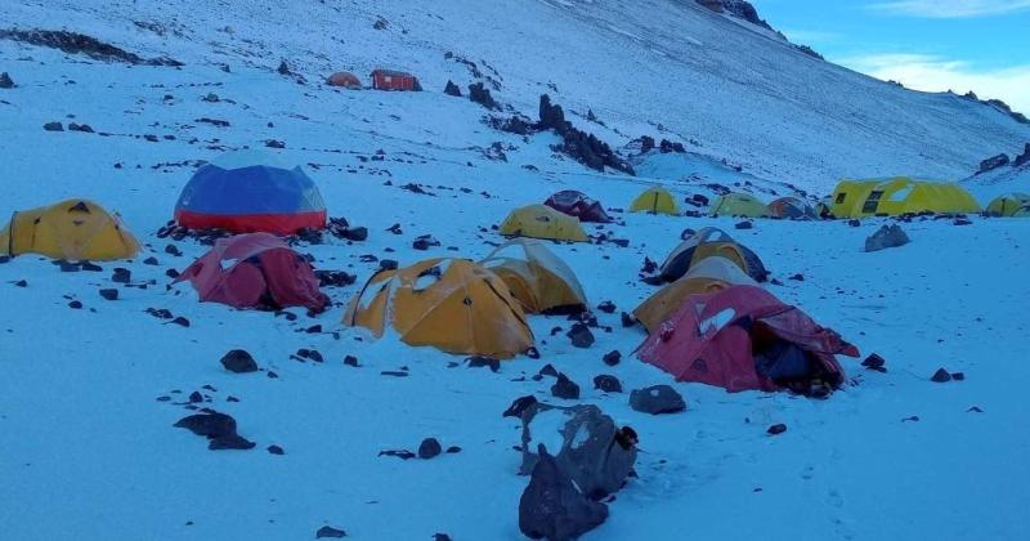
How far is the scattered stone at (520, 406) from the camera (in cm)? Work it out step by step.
Edges: (507, 417), (532, 395)
Actual size ≈ 23.5 cm
Apparent size = √((532 - 507)² + (417 - 395)²) = 33 px
Focal length ≈ 1020 px
Distance = focal length · actual size / apparent size = 1020 · 23.5 / 33 = 726.4 cm
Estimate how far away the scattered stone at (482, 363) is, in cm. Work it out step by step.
Edges: (466, 360), (500, 366)
Actual size ≈ 29.0 cm
Apparent size = √((500 - 466)² + (366 - 360)²) = 35 px
Distance = focal length · actual size / apparent size = 1020 · 29.0 / 35 = 845.1 cm
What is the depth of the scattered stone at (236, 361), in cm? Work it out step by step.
Edges: (220, 362), (255, 360)
Actual size ≈ 26.6 cm
Apparent size = √((255 - 220)² + (362 - 360)²) = 35 px
Distance = focal length · actual size / apparent size = 1020 · 26.6 / 35 = 775.2 cm
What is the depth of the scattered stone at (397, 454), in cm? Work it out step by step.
Edges: (379, 452), (416, 456)
Actual size ≈ 23.1 cm
Apparent size = √((416 - 379)² + (456 - 452)²) = 37 px
Distance = focal length · actual size / apparent size = 1020 · 23.1 / 37 = 636.8 cm
